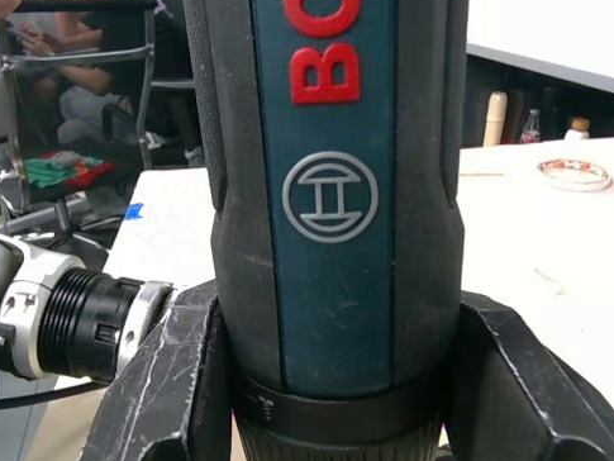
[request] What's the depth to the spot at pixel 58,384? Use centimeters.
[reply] 32.9 cm.
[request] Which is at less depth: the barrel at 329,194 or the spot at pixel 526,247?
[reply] The barrel at 329,194.
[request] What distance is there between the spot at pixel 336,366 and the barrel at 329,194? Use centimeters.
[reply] 2.4 cm.
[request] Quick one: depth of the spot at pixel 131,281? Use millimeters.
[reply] 263 mm.
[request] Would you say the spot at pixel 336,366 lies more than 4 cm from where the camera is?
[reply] Yes.
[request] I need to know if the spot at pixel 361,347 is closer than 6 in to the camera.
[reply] Yes.
